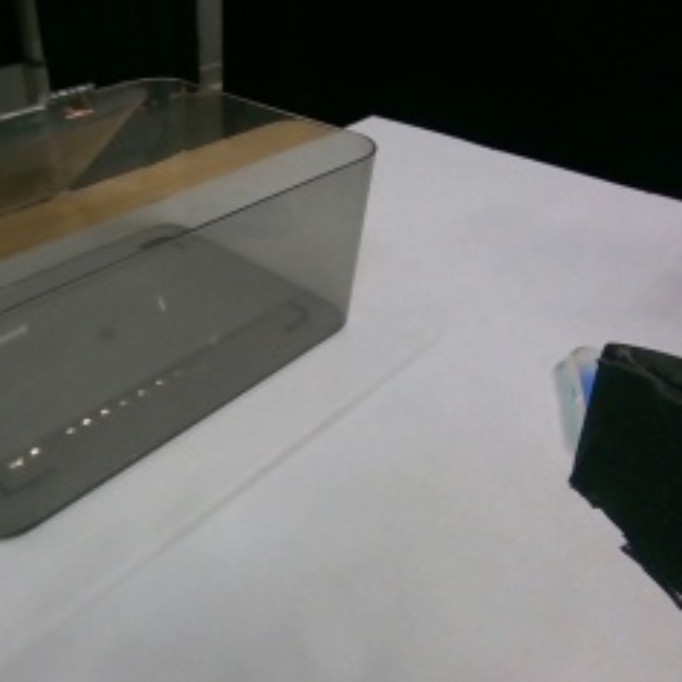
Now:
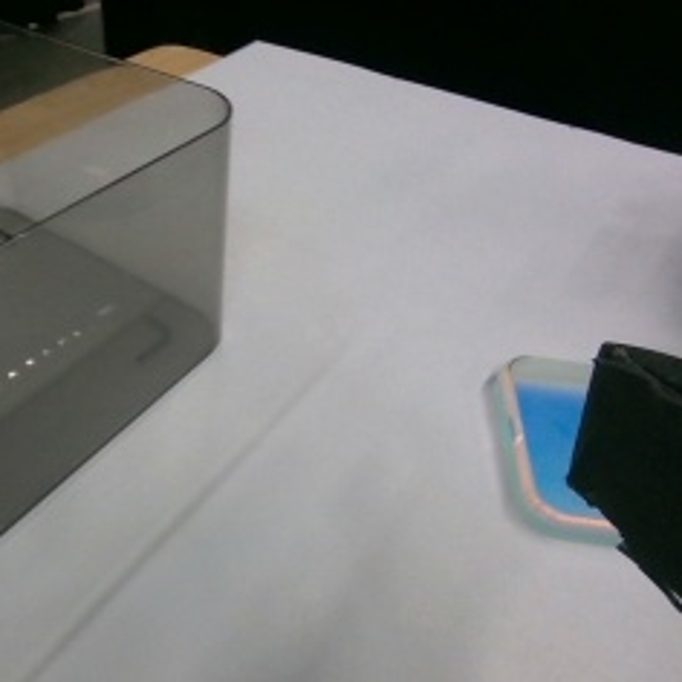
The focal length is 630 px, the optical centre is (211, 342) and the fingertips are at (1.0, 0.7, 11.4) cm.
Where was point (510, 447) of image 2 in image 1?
[572, 407]
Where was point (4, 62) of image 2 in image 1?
[198, 116]
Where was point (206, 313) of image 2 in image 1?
[336, 303]
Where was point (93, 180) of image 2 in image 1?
[255, 197]
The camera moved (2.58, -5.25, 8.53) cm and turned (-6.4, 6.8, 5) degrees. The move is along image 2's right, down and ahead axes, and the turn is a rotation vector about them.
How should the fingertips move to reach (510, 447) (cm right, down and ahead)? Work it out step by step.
In image 1: (572, 407)
Lens distortion: small
With the camera's turn undone = (572, 407) rotated by (6.4, -6.8, -5) degrees = (479, 308)
Shift in y = 308 - 447 = -139 px
Pixels from centre = 308 - 342 = -34 px
Depth = (focal length * move down - pixels from centre * move ahead) / shift = (630 * (-5.25) - (-34) * 8.53) / (-139) = (-3307.5 - (-290.02)) / (-139) = -3017.48 / (-139) = 21.7 cm
Right of the camera = (x - centre x) * depth / focal length = (510 - 211) * 21.7 / 630 = 10.3 cm
Down from the camera = (y - centre y) * depth / focal length = (447 - 342) * 21.7 / 630 = 3.6 cm
From the fingertips = (right, down, depth) - fingertips = (10.3, 3.6, 21.7) - (1.0, 0.7, 11.4) = (9.3, 2.9, 10.3) cm
Is that point where the fingertips would close? no
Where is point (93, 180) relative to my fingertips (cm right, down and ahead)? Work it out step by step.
In image 1: (255, 197)
Lens distortion: small
With the camera's turn undone = (255, 197) rotated by (6.4, -6.8, -5) degrees = (164, 121)
Shift in x = 164 - 93 = 71 px
Pixels from centre = 164 - 211 = -47 px
Depth = (focal length * move right - pixels from centre * move ahead) / shift = (630 * 2.58 - (-47) * 8.53) / 71 = (1625.4 - (-400.91)) / 71 = 2026.31 / 71 = 28.5 cm
Right of the camera = (x - centre x) * depth / focal length = (93 - 211) * 28.5 / 630 = -5.3 cm
Down from the camera = (y - centre y) * depth / focal length = (180 - 342) * 28.5 / 630 = -7.3 cm
From the fingertips = (right, down, depth) - fingertips = (-5.3, -7.3, 28.5) - (1.0, 0.7, 11.4) = (-6.3, -8.0, 17.1) cm
Is that point where the fingertips would close? no
